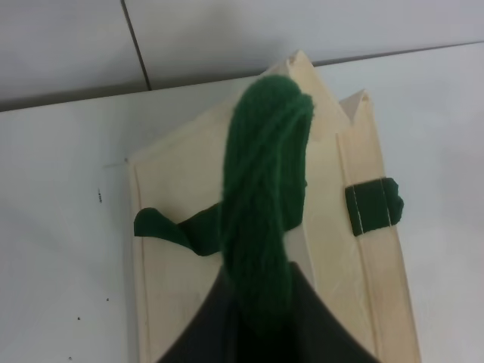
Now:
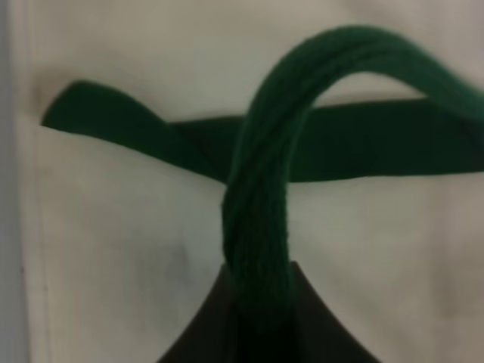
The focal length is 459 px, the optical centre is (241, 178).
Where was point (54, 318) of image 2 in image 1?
[156, 342]
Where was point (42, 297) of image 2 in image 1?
[149, 326]
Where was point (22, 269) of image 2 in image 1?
[136, 306]
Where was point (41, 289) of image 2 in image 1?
[148, 320]
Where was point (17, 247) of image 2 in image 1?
[134, 291]
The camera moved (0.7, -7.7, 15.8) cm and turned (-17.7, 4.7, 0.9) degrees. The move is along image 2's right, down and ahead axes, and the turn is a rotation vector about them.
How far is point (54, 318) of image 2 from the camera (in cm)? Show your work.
In image 1: (156, 342)
Lens distortion: small
Without the rotation = (156, 342) rotated by (17.7, -4.7, -0.9) degrees = (124, 197)
Parallax in y = 197 - 318 = -121 px
Pixels from centre = 197 - 178 = 19 px
Depth = (focal length * move down - pixels from centre * move ahead) / parallax = (459 * (-7.7) - 19 * 15.8) / (-121) = (-3534.3 - 300.2) / (-121) = -3834.5 / (-121) = 31.7 cm
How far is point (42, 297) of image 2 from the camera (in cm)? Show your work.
In image 1: (149, 326)
Lens distortion: small
Without the rotation = (149, 326) rotated by (17.7, -4.7, -0.9) degrees = (116, 182)
Parallax in y = 182 - 297 = -115 px
Pixels from centre = 182 - 178 = 4 px
Depth = (focal length * move down - pixels from centre * move ahead) / parallax = (459 * (-7.7) - 4 * 15.8) / (-115) = (-3534.3 - 63.2) / (-115) = -3597.5 / (-115) = 31.3 cm
